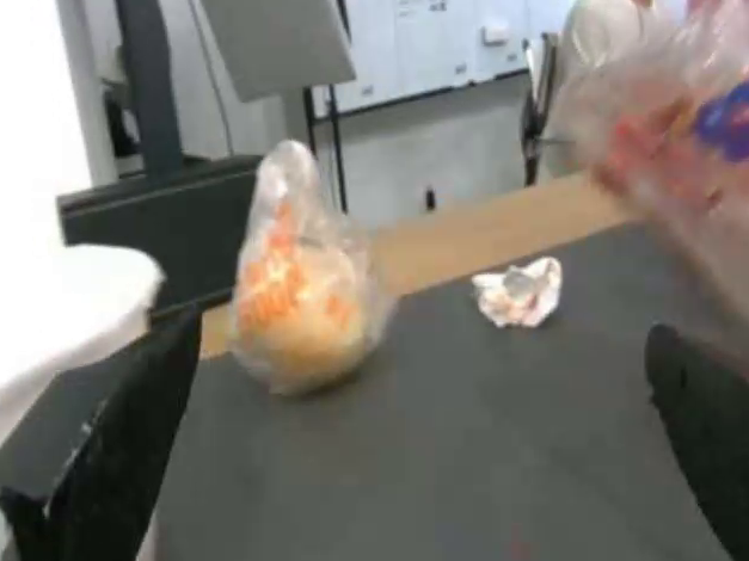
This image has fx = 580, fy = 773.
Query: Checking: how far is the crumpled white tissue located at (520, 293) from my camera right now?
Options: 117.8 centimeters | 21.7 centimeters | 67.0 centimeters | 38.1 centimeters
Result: 38.1 centimeters
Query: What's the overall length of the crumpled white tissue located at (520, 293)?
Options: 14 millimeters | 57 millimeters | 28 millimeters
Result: 57 millimeters
